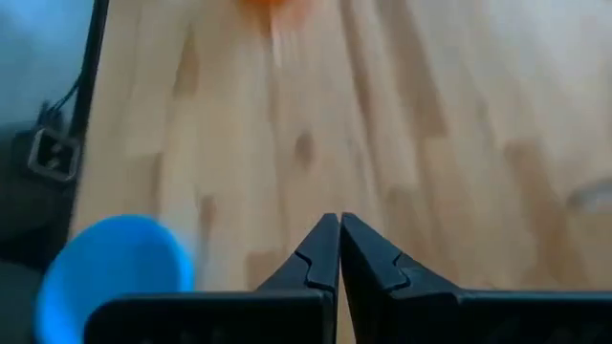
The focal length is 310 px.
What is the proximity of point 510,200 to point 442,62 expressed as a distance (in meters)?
0.165

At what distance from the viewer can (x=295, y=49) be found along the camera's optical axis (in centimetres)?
37.3

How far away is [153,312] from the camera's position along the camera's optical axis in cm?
3.5

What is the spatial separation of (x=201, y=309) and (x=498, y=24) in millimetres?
442

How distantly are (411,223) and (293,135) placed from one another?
0.149 meters

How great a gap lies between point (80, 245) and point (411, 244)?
29.8 centimetres

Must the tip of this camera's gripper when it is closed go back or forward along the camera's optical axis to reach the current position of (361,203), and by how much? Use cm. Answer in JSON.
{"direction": "forward", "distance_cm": 19.2}

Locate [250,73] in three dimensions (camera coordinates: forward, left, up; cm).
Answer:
(36.6, 7.2, 11.9)

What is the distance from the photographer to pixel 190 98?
361 mm

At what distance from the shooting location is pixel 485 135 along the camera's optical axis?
31.5 cm

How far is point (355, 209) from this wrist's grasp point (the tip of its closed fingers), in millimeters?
193

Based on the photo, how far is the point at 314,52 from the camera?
14.50 inches

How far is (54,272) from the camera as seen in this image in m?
0.268

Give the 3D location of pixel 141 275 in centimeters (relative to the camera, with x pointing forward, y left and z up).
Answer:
(27.9, 15.4, -9.2)

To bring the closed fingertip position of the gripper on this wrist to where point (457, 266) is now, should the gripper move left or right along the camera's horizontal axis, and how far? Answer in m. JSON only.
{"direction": "right", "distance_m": 0.120}

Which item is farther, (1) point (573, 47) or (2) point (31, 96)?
(2) point (31, 96)

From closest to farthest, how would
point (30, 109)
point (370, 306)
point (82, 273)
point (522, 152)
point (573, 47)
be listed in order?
point (370, 306) → point (82, 273) → point (522, 152) → point (573, 47) → point (30, 109)

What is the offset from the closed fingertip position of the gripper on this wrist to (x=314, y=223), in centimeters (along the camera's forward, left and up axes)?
(18.8, 0.8, -2.8)

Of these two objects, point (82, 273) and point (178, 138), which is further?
point (178, 138)

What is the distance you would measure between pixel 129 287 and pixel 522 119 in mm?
415

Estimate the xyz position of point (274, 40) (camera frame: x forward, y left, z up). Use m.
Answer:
(0.380, 0.044, 0.164)

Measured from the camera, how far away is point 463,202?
0.295 m

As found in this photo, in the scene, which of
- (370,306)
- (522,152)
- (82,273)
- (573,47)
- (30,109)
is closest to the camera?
(370,306)

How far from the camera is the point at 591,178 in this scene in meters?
0.294

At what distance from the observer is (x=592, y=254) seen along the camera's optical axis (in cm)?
27.2

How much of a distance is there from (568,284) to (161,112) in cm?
43.9

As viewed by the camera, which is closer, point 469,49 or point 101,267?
point 101,267
